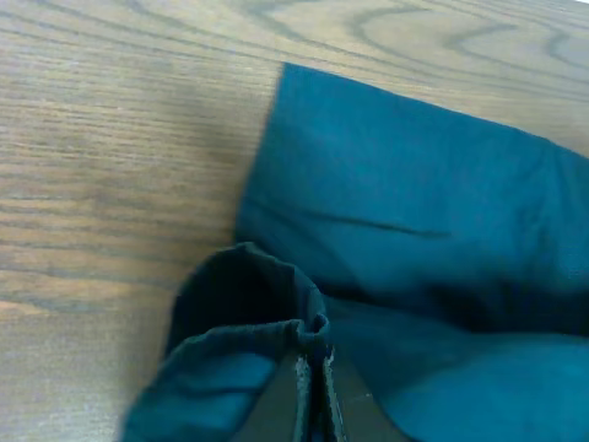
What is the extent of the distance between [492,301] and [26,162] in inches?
13.35

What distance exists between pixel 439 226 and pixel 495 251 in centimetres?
5.2

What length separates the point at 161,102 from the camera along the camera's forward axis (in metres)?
0.292

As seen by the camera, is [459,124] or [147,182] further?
[459,124]

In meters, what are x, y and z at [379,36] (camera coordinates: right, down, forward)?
(0.080, -0.173, 0.369)

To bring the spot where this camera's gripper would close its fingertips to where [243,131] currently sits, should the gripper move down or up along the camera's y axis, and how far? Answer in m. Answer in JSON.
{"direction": "up", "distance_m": 0.100}

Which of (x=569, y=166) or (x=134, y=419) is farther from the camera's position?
(x=569, y=166)

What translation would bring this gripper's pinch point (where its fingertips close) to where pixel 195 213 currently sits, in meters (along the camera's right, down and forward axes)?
(-0.070, -0.039, 0.174)

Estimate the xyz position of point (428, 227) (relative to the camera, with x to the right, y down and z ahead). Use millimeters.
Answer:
(106, 5, 308)

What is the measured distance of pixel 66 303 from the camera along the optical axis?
233 millimetres

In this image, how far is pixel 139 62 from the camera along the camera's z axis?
0.299 m

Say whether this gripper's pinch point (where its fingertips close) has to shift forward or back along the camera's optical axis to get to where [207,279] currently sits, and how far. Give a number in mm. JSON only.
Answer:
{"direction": "forward", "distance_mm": 152}

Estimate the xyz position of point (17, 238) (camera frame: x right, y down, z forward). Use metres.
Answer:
(-0.161, 0.010, 0.239)

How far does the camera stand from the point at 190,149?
0.933ft

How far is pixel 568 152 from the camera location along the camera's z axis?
1.198 feet

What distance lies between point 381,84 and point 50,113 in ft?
0.835

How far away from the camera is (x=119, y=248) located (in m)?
0.250

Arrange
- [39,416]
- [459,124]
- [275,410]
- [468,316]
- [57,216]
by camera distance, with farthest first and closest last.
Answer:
1. [459,124]
2. [468,316]
3. [57,216]
4. [39,416]
5. [275,410]

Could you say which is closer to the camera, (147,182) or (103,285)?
(103,285)

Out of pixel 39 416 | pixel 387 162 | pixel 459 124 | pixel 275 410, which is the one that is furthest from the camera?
pixel 459 124

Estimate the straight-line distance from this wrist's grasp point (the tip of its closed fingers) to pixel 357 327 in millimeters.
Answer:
175

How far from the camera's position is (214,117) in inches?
11.73

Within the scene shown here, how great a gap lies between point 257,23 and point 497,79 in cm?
24.3

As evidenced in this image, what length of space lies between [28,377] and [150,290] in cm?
7.3

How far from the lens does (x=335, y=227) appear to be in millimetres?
290

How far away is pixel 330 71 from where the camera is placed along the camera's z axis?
1.115ft

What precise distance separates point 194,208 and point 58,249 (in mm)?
82
